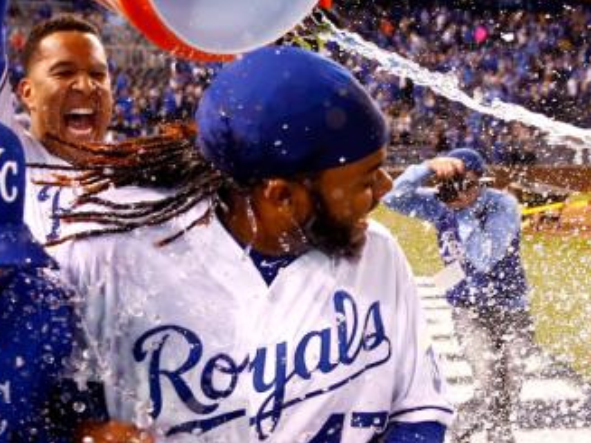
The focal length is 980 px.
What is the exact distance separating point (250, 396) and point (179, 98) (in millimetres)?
22625

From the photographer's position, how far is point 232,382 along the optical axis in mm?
1909

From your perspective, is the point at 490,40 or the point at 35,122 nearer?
the point at 35,122

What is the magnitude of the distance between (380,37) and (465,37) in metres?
2.97

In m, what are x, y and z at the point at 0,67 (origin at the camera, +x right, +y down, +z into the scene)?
(-0.83, -0.43, 2.70)

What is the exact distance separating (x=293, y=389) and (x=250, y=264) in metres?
0.27

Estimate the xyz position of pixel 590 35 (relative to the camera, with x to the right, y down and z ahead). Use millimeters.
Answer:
(10065, -6374, 33698)

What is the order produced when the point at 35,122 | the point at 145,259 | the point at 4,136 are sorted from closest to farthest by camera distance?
1. the point at 4,136
2. the point at 145,259
3. the point at 35,122

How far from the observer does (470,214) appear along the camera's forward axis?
528cm

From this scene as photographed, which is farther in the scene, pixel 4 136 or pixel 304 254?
pixel 304 254

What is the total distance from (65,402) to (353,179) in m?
0.72

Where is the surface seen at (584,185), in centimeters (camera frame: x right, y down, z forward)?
(597, -75, 2040)

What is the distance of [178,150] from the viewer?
214 cm

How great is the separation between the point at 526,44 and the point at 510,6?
5.53m

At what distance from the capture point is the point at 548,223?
15.3 metres

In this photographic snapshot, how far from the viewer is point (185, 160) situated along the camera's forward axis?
212cm

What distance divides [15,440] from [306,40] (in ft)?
4.04

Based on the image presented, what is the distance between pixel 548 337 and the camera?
8.40 m

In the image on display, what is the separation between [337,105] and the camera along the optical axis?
182 centimetres

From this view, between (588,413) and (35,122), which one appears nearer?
(35,122)

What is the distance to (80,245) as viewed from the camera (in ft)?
6.45

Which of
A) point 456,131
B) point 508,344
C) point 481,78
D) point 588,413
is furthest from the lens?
point 481,78

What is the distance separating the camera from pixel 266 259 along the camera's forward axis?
6.58 ft
